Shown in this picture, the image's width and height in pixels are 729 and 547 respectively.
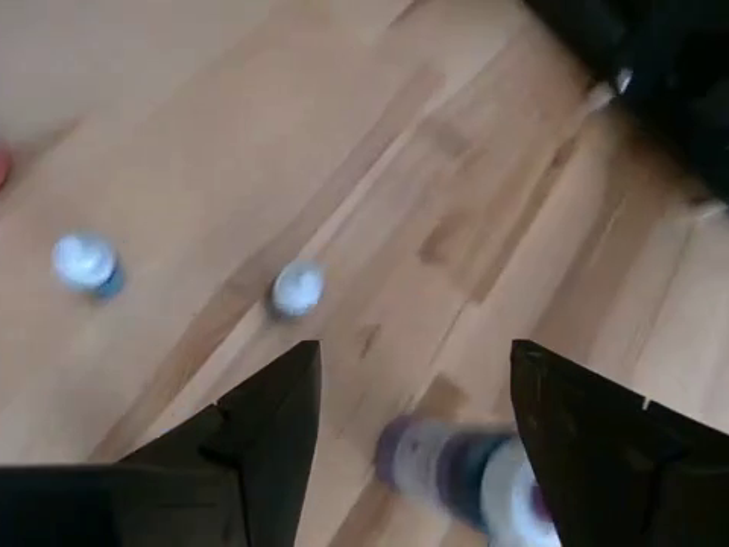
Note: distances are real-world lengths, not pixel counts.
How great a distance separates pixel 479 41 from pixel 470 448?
234 millimetres

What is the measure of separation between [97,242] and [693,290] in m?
0.328

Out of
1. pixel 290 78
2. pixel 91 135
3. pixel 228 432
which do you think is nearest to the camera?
pixel 228 432

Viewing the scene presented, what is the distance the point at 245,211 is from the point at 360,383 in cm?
9.3

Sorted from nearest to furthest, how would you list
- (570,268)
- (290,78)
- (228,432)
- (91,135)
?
(228,432)
(91,135)
(290,78)
(570,268)

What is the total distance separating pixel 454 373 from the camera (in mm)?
239

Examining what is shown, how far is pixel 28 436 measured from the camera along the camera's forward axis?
0.178m

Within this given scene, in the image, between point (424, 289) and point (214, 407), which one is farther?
point (424, 289)

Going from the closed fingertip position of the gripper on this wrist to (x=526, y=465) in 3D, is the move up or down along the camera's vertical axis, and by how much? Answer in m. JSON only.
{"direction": "down", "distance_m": 0.035}

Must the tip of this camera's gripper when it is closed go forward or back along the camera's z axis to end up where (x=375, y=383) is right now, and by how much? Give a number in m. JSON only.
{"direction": "forward", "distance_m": 0.116}

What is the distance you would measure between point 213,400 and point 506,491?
0.121 meters

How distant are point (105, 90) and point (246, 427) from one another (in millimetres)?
198

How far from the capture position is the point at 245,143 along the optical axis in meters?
0.227

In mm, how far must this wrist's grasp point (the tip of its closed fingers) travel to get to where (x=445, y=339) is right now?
136

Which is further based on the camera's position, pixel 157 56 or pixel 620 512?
pixel 157 56

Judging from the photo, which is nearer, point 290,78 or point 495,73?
point 290,78

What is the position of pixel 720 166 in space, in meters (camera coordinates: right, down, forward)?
(0.221, -0.066, 0.299)

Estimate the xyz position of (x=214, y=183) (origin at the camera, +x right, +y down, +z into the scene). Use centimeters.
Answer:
(-6.6, -4.0, 21.9)

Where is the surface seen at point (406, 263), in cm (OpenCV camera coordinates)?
(2.1, -0.5, 24.2)

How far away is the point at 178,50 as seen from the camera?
0.225 metres

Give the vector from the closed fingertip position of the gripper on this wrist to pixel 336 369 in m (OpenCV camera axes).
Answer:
(-0.025, 0.024, 0.111)

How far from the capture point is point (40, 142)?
19.8 centimetres

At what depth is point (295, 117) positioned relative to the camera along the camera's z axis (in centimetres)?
23.8

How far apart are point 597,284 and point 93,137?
0.265 meters

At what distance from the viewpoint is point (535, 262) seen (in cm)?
26.9

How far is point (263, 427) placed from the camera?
2.67 inches

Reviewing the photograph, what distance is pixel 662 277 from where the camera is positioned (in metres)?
0.298
